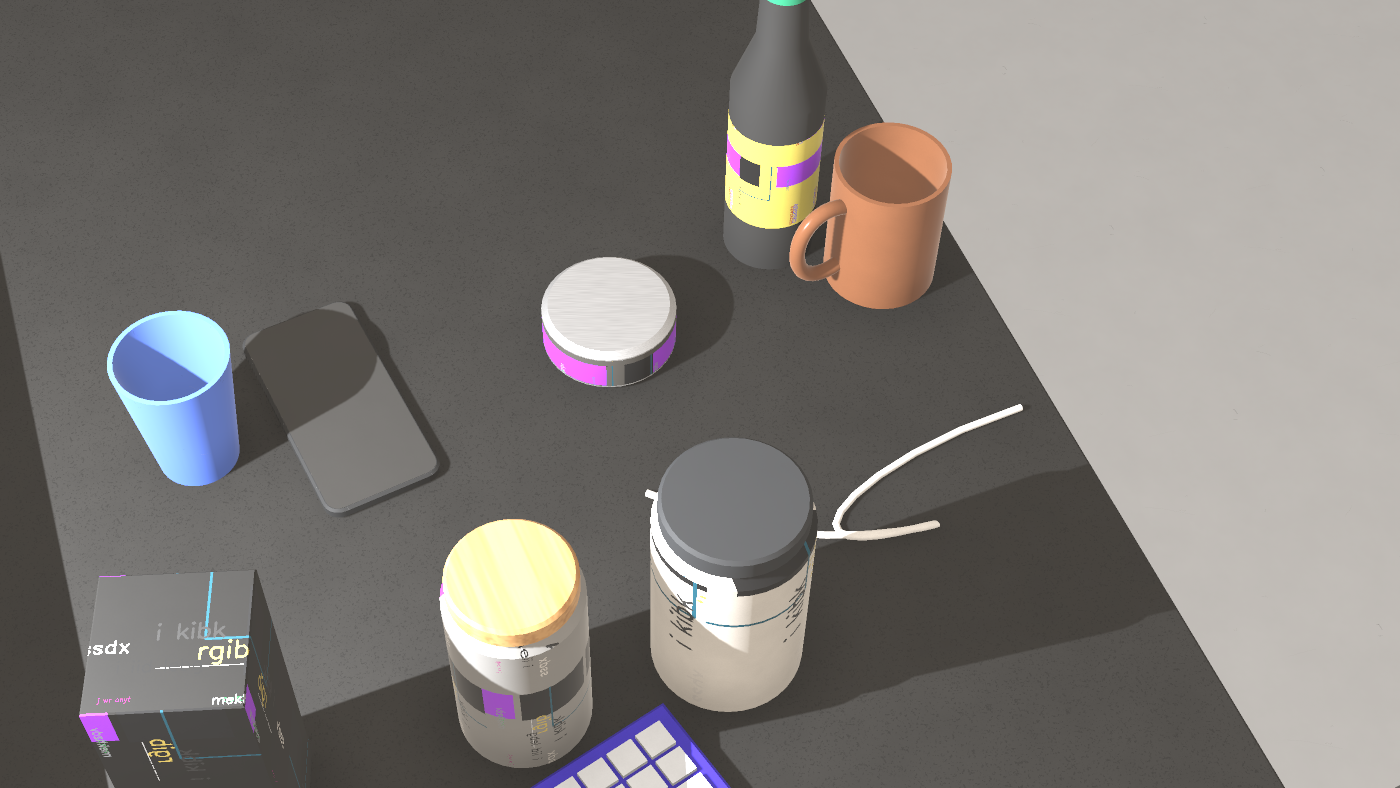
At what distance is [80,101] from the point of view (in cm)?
135.2

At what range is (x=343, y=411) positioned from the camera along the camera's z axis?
3.875ft

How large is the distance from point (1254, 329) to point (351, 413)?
1.366 meters

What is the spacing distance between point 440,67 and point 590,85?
0.110 metres

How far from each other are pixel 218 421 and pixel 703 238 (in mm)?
351

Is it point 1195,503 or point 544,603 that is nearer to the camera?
point 544,603

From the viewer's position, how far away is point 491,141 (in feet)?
4.384

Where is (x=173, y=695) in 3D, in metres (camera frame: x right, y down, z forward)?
(-0.236, 0.135, 0.859)

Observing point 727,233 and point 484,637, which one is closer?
point 484,637

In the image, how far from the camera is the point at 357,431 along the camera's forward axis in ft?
3.845

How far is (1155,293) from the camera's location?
2268 mm

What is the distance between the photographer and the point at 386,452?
1163 mm

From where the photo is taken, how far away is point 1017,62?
98.61 inches

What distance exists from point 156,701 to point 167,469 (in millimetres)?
311

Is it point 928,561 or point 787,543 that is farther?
point 928,561

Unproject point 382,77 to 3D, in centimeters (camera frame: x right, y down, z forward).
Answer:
(-22.7, -22.7, 137.3)

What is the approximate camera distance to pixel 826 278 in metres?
1.266
